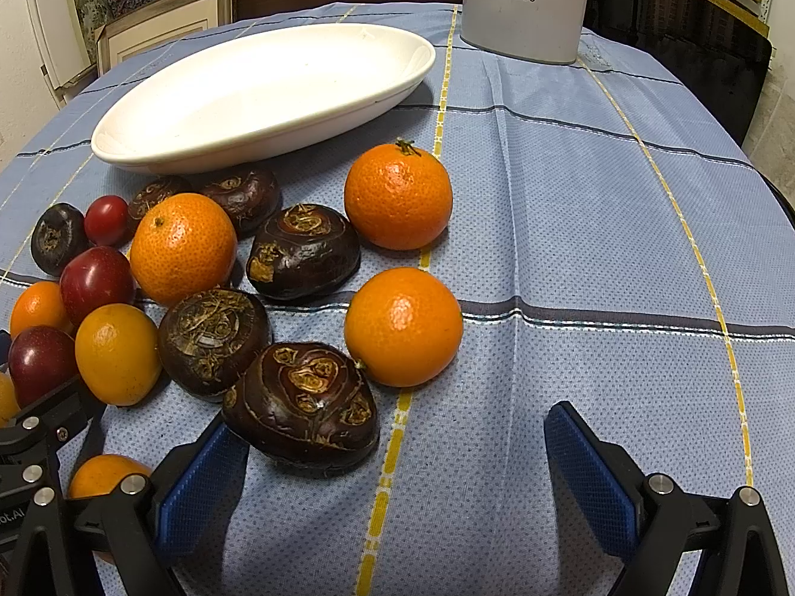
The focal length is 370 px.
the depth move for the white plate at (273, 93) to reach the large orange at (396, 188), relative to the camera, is closer
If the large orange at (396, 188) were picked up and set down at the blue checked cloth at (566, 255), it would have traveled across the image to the right.
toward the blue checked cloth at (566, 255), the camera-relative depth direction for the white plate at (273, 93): closer
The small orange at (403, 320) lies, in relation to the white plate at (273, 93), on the right side of it in the image.
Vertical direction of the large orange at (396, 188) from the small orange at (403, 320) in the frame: up
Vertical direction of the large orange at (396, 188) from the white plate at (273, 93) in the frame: down
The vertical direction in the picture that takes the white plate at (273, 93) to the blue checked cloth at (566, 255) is down.
